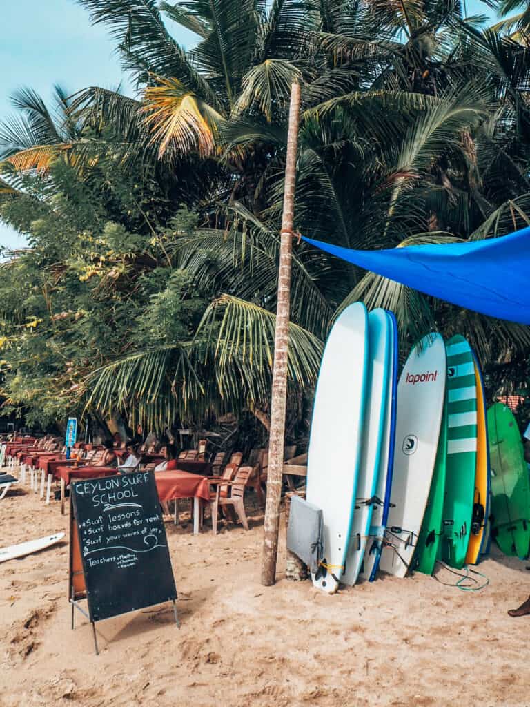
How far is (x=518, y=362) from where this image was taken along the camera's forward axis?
888 centimetres

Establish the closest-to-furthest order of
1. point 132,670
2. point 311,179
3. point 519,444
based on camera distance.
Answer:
point 132,670 < point 519,444 < point 311,179

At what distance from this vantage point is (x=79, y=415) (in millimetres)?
16234

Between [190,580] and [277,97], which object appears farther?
[277,97]

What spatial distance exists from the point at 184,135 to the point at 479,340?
15.5 ft

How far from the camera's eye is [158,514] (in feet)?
14.0

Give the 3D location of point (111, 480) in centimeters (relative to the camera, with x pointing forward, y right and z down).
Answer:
(415, -115, 95)

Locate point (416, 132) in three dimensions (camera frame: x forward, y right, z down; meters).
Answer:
(7.04, 1.92, -2.79)

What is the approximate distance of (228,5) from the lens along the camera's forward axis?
8336mm

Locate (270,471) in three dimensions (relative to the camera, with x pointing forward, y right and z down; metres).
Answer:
(4.93, 0.05, 1.05)

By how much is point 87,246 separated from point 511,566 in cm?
724

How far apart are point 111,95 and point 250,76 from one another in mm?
3110

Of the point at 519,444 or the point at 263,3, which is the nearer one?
the point at 519,444

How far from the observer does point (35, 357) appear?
9.02 meters

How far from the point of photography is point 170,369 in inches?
291

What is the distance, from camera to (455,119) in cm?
654

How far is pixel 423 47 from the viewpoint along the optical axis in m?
8.99

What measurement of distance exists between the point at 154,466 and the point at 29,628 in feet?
17.2

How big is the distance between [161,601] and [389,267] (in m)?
3.11

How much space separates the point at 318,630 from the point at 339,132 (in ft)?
20.4

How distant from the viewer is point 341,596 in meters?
4.54

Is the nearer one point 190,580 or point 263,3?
point 190,580

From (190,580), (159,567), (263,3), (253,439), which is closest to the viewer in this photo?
(159,567)
